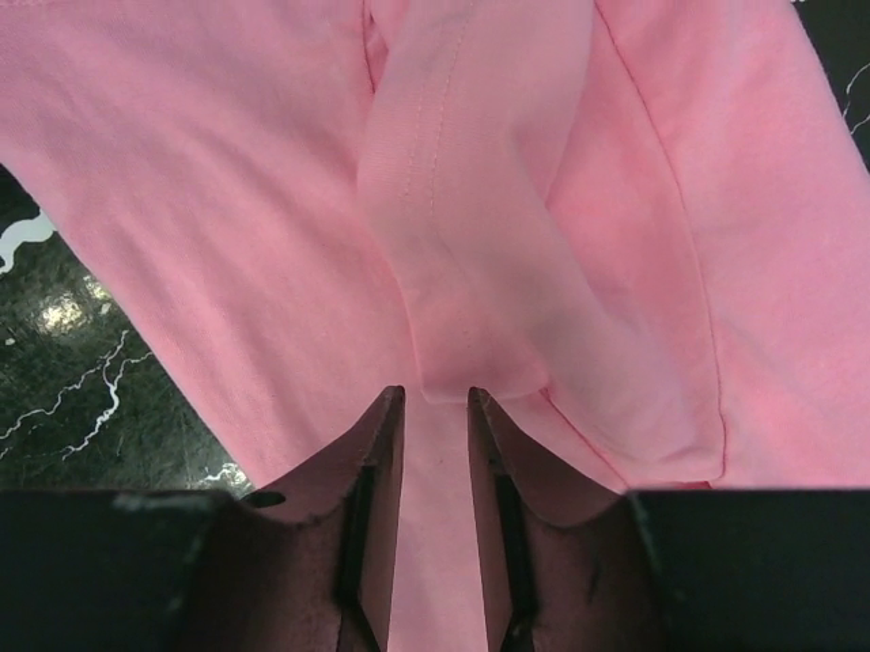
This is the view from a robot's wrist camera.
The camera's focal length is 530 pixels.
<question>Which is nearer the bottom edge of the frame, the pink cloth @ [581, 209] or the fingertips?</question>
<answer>The fingertips are closer to the bottom edge than the pink cloth @ [581, 209].</answer>
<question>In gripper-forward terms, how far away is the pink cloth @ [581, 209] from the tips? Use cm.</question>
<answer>5.6 cm more.</answer>
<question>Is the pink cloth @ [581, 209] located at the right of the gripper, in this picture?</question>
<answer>Yes.</answer>
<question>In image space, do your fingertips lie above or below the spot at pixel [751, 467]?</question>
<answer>In the photo, the fingertips are above the spot at pixel [751, 467].</answer>
